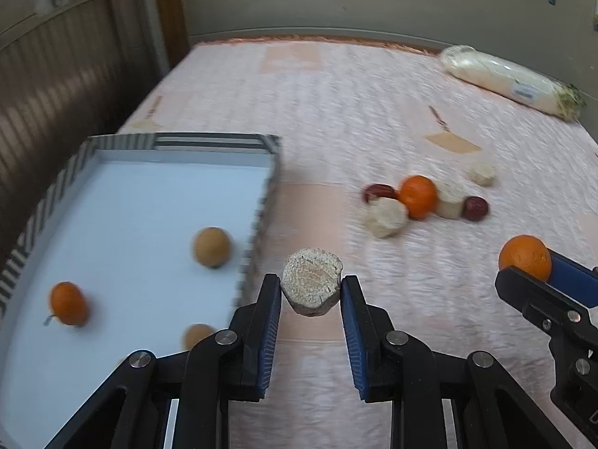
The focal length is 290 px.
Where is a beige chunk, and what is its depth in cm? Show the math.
Pixel: (311, 277)
Endpoints: (307, 315), (314, 248)
Apparent span = √((314 - 307)² + (315 - 248)²) = 67 px
Actual span ≈ 2.8 cm
Distance from the camera = focal length × actual span / apparent span = 290 × 2.8 / 67 = 12.1 cm
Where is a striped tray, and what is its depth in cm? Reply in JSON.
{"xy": [246, 161], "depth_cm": 25.3}
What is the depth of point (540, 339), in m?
0.154
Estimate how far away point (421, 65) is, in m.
0.450
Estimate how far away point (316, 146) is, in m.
0.281
